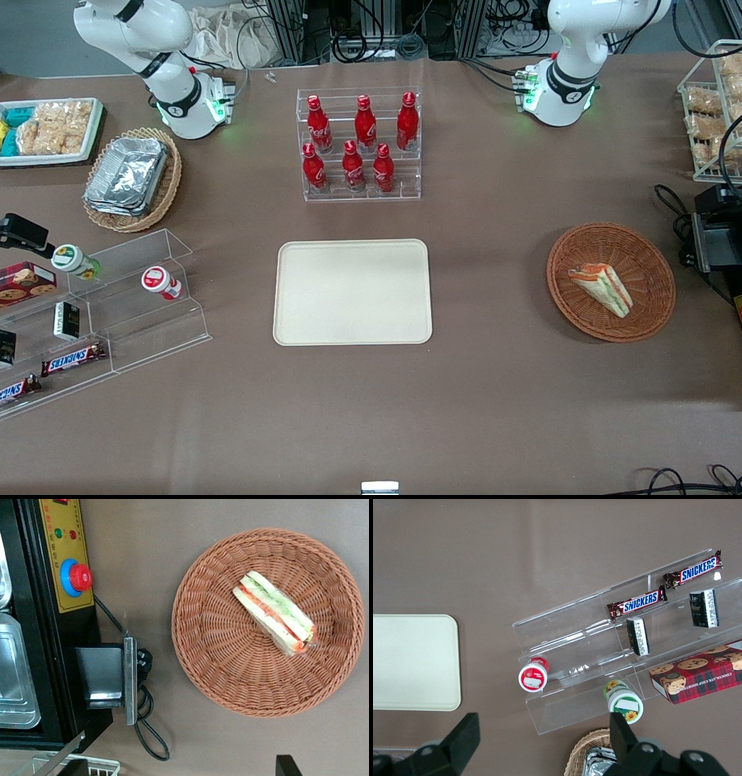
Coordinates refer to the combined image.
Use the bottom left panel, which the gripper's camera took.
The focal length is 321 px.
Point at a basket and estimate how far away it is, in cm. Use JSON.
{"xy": [209, 656], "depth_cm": 55.7}
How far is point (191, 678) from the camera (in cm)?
53.2
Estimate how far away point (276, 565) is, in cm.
50.1
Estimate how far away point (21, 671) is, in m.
0.504
